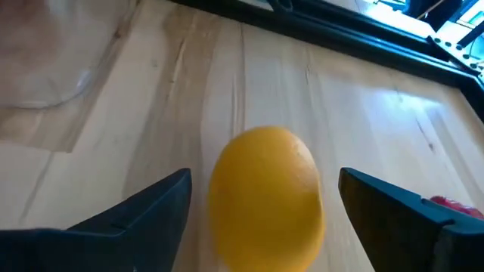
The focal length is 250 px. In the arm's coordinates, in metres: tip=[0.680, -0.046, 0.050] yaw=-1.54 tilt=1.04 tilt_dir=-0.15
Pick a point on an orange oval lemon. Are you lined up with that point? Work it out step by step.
Orange oval lemon: pixel (266, 192)
Where the gripper would land if it went straight down: (271, 178)
Error right in the picture ~ -0.004 m
Error up in the picture ~ -0.009 m
Picture right, in the arm's axes = (cos(yaw), sin(yaw)) = (cos(-1.54), sin(-1.54)) = (0.031, -1.000)
Picture up, in the arm's axes = (-sin(yaw), cos(yaw)) = (1.000, 0.031)
Move = error right * picture right + error up * picture up = -0.004 * (0.031, -1.000) + (-0.009) * (1.000, 0.031) = (-0.009, 0.004) m
Goal = tip + move = (0.680, -0.046) + (-0.009, 0.004) = (0.671, -0.042) m
Length of the move = sqrt((-0.009)**2 + 0.004**2) = 0.010 m
Lined up (within 0.02 m)? 0.010 < 0.02, so yes
